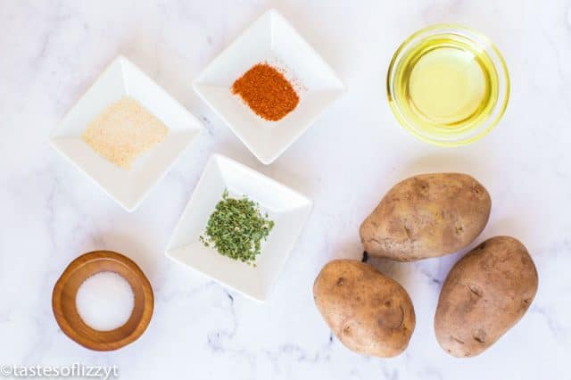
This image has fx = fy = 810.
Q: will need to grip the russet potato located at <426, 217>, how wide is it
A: about 62 mm
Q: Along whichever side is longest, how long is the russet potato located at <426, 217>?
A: about 101 mm
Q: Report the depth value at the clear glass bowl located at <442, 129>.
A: about 630 mm
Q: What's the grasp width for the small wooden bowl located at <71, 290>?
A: about 79 mm
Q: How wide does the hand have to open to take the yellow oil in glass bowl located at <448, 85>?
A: about 97 mm
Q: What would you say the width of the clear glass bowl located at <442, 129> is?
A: about 96 mm
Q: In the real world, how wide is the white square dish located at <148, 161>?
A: about 103 mm
